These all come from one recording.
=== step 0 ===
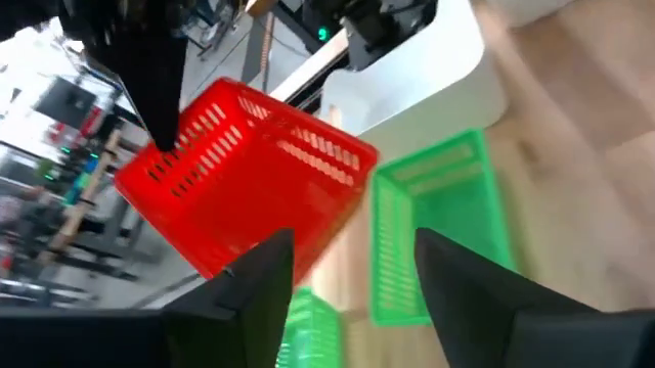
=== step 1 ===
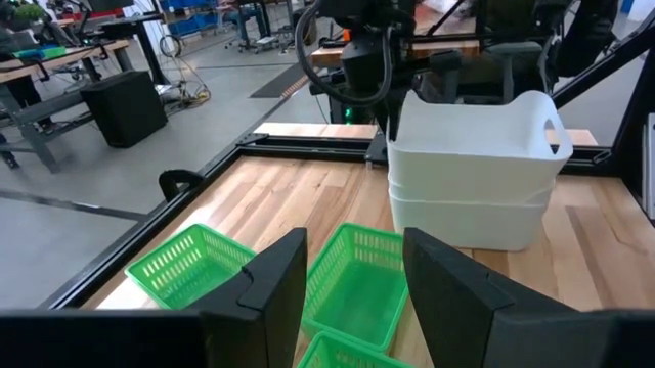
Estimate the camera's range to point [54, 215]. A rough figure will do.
Around 251 centimeters

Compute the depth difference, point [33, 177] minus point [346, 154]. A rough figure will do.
Around 234 centimeters

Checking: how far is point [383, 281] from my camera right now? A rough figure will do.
Around 44 centimeters

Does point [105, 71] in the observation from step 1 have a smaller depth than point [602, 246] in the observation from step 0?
No

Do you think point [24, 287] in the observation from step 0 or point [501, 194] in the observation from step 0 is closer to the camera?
Point [501, 194] in the observation from step 0

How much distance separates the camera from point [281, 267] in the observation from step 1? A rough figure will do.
Around 7 centimeters

